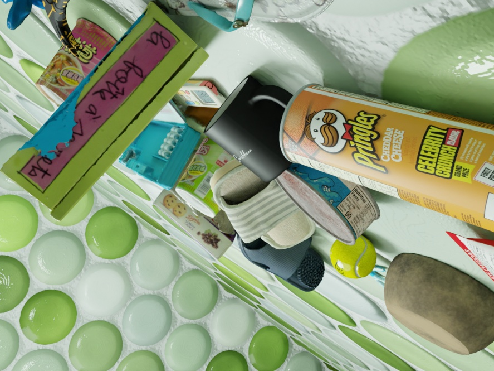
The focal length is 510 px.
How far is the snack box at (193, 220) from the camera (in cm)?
89.5
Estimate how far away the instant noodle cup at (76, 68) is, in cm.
71.9
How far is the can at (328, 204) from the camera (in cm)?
59.8
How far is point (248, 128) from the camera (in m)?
0.493
